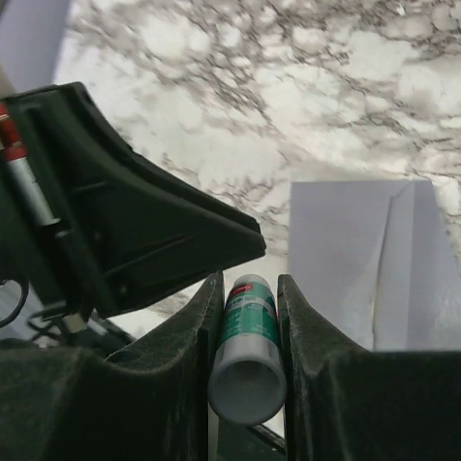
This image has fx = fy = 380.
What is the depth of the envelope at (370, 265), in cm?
32.8
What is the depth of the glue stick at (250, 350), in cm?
10.4
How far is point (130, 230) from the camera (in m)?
0.172
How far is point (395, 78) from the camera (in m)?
0.320
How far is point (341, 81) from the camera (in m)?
0.342
